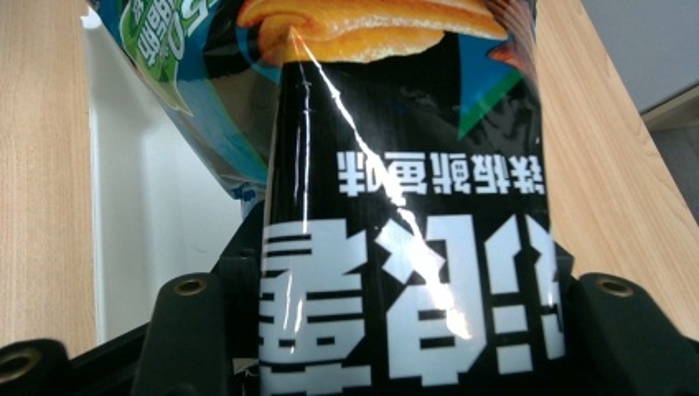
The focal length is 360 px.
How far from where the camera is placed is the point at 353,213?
0.063 metres

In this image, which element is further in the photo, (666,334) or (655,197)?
(655,197)

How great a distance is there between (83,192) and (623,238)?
411mm

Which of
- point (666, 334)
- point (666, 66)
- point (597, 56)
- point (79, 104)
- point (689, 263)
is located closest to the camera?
point (666, 334)

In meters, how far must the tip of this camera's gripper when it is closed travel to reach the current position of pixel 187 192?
0.153

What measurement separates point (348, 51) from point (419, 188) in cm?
2.9

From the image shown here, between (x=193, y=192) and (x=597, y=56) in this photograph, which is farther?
(x=597, y=56)

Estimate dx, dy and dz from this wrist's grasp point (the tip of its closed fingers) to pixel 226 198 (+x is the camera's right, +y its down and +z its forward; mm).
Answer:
(-85, -8, 113)

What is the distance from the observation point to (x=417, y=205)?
65 mm

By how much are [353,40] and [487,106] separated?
0.029 metres

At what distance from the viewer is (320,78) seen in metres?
0.065

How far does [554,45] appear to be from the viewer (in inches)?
14.64

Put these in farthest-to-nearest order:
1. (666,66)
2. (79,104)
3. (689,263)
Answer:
(666,66)
(689,263)
(79,104)

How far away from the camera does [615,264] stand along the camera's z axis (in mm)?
299

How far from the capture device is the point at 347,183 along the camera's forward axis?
0.209 ft

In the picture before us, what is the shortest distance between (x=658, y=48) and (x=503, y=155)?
56.98 inches

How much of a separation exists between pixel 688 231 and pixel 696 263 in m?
0.030

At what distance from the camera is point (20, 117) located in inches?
8.24

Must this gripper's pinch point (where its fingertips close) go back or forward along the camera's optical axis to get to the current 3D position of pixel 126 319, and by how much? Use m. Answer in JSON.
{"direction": "forward", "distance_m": 0.068}

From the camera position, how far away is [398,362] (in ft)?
0.201

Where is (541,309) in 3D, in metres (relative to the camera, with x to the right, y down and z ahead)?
(0.036, 0.021, 0.066)

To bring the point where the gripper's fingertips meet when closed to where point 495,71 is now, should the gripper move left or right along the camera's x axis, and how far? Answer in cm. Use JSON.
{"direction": "right", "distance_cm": 2.0}

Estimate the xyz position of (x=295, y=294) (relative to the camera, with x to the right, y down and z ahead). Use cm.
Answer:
(-0.9, 1.6, 6.1)

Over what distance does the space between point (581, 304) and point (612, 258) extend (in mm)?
292

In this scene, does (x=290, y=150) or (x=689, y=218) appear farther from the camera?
(x=689, y=218)

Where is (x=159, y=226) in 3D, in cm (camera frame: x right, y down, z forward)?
(-11.1, 1.6, 20.9)

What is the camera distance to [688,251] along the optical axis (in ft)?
1.075
